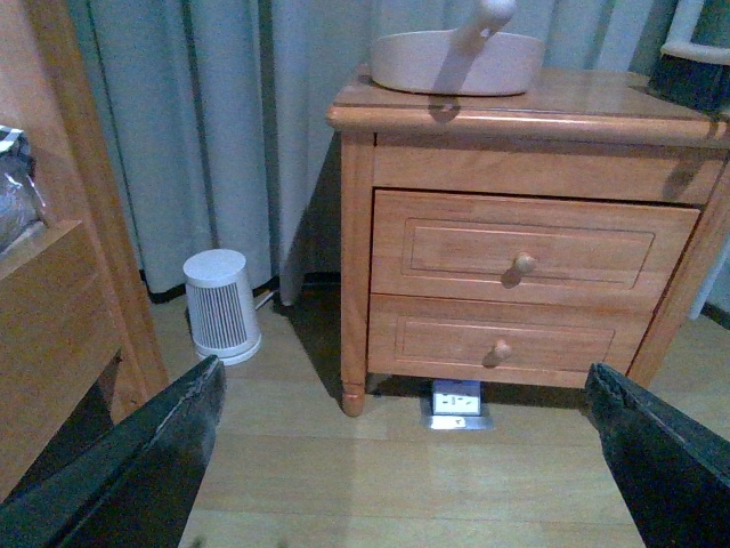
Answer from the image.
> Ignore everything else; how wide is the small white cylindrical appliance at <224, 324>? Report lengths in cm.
About 11.5cm, judging by the image.
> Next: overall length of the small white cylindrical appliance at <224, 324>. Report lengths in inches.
It's 8.6in long.
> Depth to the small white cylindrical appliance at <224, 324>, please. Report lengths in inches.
32.8in.
